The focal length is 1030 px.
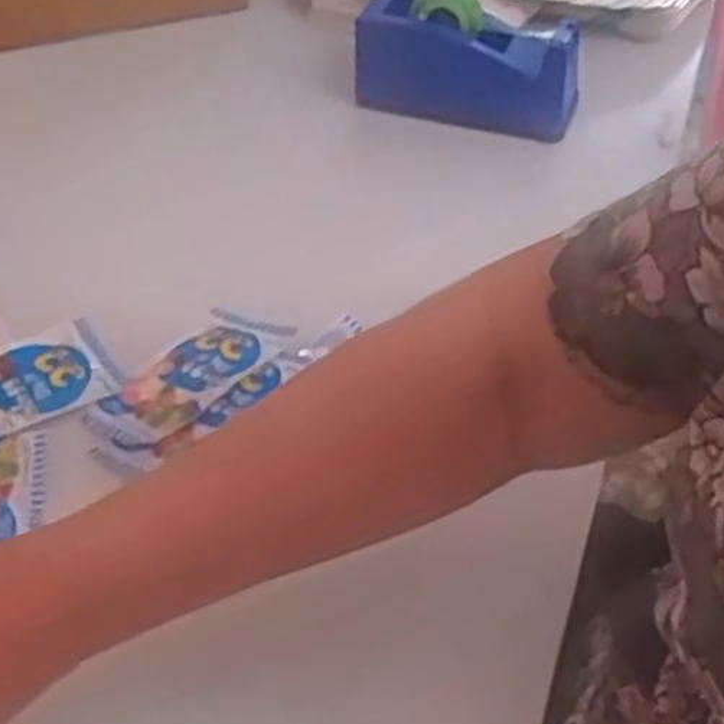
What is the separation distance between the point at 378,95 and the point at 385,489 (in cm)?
40.3

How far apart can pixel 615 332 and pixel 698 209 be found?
0.047 meters

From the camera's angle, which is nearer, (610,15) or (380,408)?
(380,408)

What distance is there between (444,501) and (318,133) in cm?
43.8

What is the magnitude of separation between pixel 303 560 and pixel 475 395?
86 millimetres

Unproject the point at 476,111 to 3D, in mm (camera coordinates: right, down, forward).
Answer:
(78, -171, 695)

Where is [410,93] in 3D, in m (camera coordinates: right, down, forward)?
(0.033, -0.184, 0.698)

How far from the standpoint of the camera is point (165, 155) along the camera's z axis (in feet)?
2.507

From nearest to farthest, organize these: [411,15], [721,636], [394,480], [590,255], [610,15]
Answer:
[721,636]
[590,255]
[394,480]
[411,15]
[610,15]

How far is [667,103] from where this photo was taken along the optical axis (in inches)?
31.53

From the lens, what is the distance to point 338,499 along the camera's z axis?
0.367m

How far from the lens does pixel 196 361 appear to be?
0.526 meters

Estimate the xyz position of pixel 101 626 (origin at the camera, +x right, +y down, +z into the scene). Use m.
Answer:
(-0.086, 0.088, 0.350)

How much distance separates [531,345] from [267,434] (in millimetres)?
97

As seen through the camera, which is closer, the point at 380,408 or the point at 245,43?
the point at 380,408

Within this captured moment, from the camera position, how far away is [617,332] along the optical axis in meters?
0.325

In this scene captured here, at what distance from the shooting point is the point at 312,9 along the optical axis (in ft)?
2.639

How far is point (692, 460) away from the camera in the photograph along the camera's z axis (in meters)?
0.317

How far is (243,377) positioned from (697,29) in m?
0.507

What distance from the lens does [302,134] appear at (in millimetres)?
761

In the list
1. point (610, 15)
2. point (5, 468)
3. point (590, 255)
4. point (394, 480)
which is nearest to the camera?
point (590, 255)

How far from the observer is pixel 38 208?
752 mm
